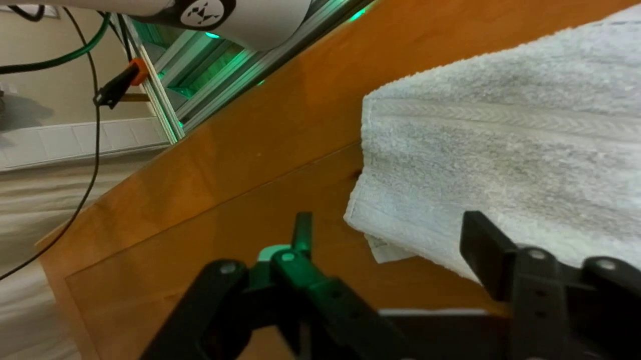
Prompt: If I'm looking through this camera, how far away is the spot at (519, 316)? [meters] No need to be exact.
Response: The distance between the lens and the spot at (519, 316) is 0.09 meters.

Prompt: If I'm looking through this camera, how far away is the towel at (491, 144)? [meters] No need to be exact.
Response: The distance between the lens and the towel at (491, 144) is 0.20 meters.

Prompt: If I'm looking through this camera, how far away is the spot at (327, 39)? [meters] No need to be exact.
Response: The distance between the lens and the spot at (327, 39) is 0.28 meters.

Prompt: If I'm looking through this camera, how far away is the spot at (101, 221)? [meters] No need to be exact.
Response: The distance between the lens and the spot at (101, 221) is 0.55 meters.

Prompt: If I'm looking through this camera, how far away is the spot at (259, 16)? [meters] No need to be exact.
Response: The distance between the lens and the spot at (259, 16) is 0.35 meters.

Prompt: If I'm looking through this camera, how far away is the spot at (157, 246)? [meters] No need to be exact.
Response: The distance between the lens and the spot at (157, 246) is 0.48 meters.

